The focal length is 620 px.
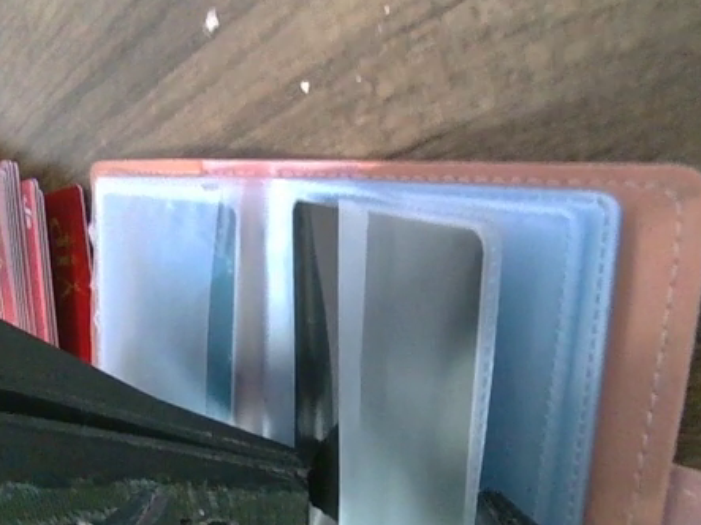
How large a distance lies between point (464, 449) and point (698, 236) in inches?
1.75

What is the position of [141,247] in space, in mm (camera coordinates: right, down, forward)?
(-51, -4, 147)

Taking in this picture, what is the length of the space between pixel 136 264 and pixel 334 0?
2.98 inches

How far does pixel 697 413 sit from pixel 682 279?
0.02 m

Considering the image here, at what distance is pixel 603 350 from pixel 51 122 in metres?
0.18

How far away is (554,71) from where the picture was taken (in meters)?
0.10

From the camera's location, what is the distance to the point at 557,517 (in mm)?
93

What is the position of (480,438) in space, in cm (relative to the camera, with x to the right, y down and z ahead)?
(2.0, 2.7, 9.5)

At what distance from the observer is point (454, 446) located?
0.10 metres

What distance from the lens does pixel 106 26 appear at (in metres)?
0.17

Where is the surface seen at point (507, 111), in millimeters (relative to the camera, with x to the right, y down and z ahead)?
(25, -24, 102)

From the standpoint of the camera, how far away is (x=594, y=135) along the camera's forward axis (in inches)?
3.70

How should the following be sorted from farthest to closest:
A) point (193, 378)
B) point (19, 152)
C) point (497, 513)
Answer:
point (19, 152) → point (193, 378) → point (497, 513)

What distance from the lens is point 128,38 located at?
16.9 centimetres

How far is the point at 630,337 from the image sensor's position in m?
0.09

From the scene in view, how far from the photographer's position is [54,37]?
7.70 inches

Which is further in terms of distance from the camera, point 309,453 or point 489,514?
point 309,453

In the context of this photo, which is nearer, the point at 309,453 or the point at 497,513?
the point at 497,513

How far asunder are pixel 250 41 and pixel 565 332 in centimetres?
9.3

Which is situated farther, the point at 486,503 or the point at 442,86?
the point at 442,86

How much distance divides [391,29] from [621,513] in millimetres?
88

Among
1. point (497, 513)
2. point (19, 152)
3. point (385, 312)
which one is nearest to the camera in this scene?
point (497, 513)

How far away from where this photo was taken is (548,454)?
0.09 metres
